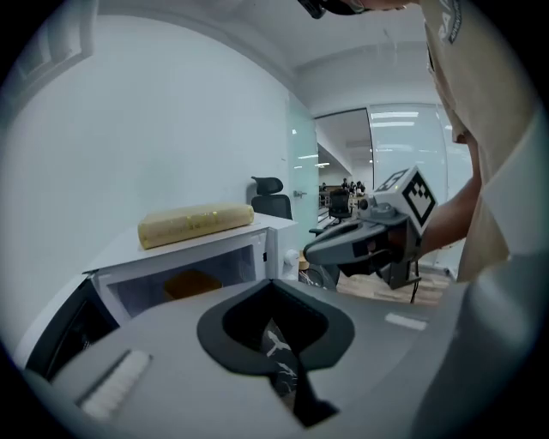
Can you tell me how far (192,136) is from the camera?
62.8 centimetres

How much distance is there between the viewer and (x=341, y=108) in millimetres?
1599

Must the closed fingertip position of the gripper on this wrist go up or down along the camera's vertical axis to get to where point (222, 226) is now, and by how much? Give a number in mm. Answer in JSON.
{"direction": "up", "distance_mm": 36}

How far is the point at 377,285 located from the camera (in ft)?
3.755

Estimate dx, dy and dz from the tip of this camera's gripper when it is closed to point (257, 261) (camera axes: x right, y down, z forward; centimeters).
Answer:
(-4.4, 4.8, 17.8)

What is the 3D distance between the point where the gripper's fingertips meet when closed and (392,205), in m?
0.168

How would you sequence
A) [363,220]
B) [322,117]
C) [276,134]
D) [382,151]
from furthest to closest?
[322,117]
[382,151]
[276,134]
[363,220]

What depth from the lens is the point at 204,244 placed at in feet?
0.667

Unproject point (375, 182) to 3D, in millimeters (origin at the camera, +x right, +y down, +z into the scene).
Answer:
(1489, -525, 1567)

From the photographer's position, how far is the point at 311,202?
6.451 feet

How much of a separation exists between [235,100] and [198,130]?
46.6 centimetres

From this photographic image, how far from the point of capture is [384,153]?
4.589 ft

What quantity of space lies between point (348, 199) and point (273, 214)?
2988 mm

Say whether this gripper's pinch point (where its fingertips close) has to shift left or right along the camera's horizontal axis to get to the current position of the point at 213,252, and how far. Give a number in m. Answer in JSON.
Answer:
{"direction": "left", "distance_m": 0.115}

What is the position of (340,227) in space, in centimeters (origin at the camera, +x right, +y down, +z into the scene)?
(10.7, 1.5, 19.1)

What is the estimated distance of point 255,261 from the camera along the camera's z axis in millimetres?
284

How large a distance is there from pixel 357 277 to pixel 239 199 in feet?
5.310

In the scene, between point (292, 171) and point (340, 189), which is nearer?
point (292, 171)

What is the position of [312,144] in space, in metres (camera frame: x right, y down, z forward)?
(0.639, -1.198, 1.887)

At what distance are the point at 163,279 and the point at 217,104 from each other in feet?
3.567

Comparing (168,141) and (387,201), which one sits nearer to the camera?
(387,201)

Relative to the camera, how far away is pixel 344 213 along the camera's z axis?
310.8 cm

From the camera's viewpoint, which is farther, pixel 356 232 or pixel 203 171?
pixel 203 171

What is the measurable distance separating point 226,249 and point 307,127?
2224 mm

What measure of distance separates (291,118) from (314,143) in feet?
2.252

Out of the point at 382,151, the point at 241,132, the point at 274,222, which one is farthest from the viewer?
the point at 382,151

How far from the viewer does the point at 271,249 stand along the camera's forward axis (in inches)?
11.46
